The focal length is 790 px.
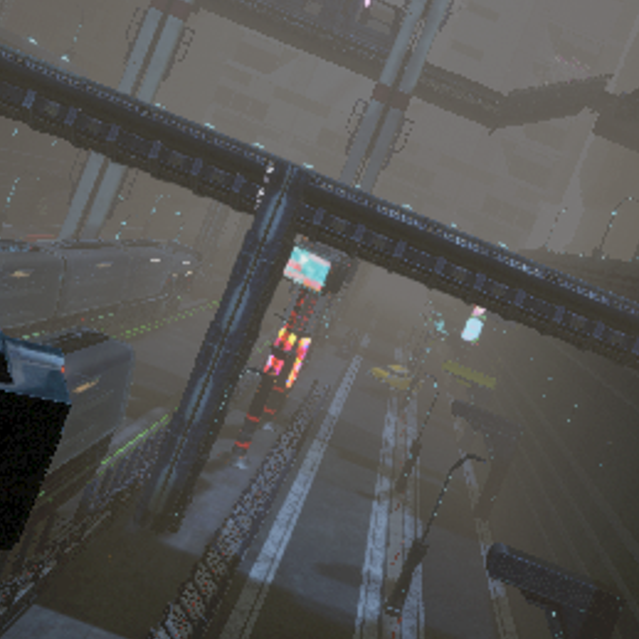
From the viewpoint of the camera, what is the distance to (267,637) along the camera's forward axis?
22440 millimetres

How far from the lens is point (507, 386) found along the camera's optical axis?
150ft

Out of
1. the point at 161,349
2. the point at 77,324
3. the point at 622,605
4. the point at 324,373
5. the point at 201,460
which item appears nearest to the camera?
the point at 622,605

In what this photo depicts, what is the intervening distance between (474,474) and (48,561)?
2908cm

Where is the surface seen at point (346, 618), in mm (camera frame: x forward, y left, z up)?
(24850, -1041, -8919)

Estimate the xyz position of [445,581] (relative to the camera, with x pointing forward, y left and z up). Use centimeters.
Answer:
(2990, -490, -964)

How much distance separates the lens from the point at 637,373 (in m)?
24.9

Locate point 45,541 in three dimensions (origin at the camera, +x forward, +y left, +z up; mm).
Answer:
(22546, 6862, -5652)

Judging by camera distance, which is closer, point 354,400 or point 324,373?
point 354,400

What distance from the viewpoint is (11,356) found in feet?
23.0

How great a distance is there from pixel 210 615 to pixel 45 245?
4901 centimetres

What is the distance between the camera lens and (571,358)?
3366cm

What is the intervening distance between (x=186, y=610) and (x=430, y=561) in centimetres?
1280

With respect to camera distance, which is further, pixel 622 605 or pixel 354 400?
pixel 354 400

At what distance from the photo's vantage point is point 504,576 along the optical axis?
65.5 ft

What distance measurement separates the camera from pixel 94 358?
27.0m

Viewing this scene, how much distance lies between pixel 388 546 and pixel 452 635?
5.60 meters

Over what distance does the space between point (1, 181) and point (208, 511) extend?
44.6 meters

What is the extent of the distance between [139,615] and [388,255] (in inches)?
466

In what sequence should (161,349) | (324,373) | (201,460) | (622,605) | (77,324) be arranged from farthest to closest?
(324,373), (161,349), (77,324), (201,460), (622,605)

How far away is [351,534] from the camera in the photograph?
31144 millimetres

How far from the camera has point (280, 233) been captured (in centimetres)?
2454
